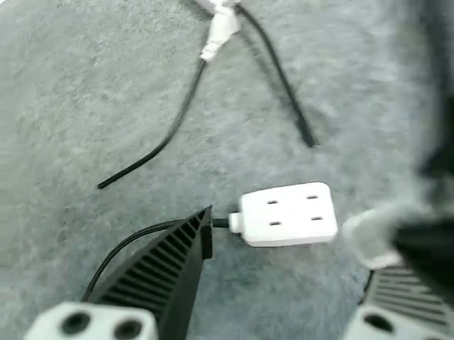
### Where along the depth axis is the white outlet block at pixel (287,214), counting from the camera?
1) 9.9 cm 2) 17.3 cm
2

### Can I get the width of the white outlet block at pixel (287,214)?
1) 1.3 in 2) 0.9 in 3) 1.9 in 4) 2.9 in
1

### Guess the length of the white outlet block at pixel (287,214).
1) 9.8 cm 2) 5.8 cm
2

